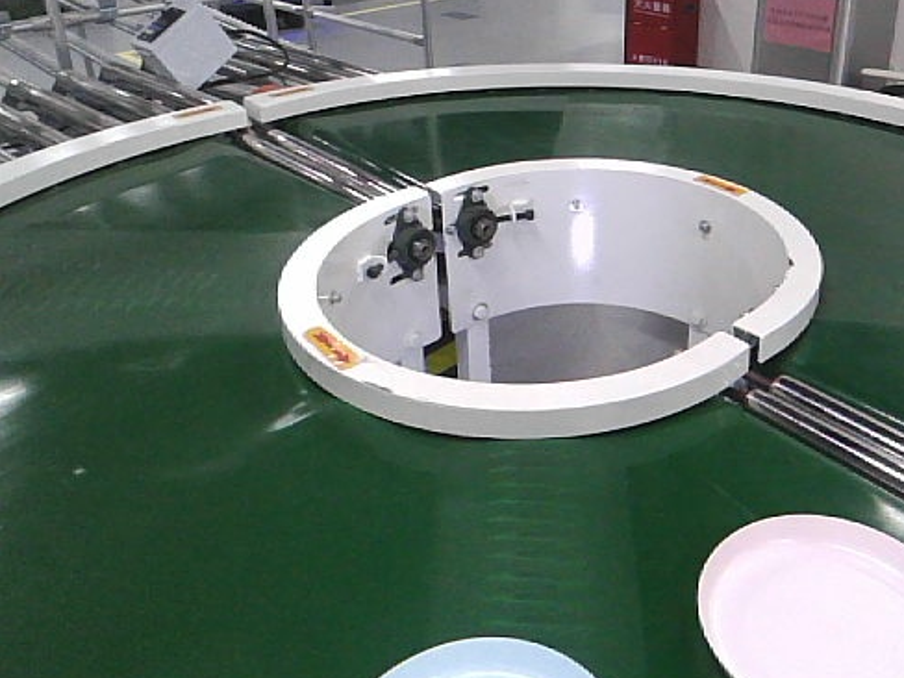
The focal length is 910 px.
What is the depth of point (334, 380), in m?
0.875
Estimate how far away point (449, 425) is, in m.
0.821
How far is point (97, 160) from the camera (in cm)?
140.6
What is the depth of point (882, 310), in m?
1.052
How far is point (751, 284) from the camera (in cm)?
122.6
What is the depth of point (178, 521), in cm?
74.6
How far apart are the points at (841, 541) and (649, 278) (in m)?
0.705
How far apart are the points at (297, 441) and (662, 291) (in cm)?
67.3
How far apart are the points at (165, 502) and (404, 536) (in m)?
0.213
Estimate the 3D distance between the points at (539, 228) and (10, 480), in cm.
75.8
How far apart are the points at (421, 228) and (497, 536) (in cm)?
59.1
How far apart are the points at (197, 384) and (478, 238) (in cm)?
47.4
